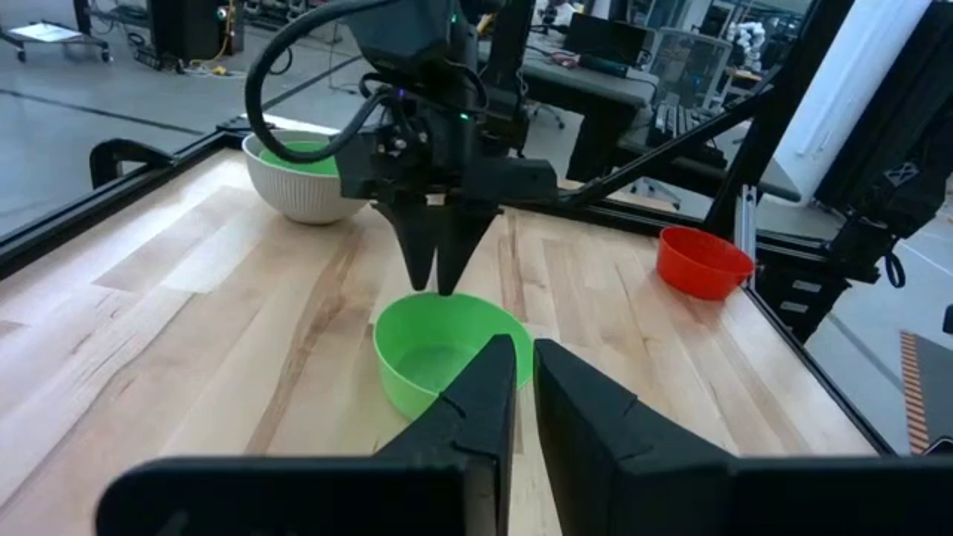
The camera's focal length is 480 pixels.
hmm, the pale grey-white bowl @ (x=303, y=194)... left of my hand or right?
Left.

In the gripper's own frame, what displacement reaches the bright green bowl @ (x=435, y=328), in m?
0.048 m left; 0.124 m down; 0.265 m forward.

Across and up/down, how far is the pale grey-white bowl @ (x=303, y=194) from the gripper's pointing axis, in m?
0.189 m left; 0.035 m down.

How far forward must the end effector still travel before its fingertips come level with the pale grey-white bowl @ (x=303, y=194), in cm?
Around 38.3 cm.

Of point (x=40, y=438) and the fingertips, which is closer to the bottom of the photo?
Point (x=40, y=438).

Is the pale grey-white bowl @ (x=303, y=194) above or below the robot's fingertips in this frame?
Above.

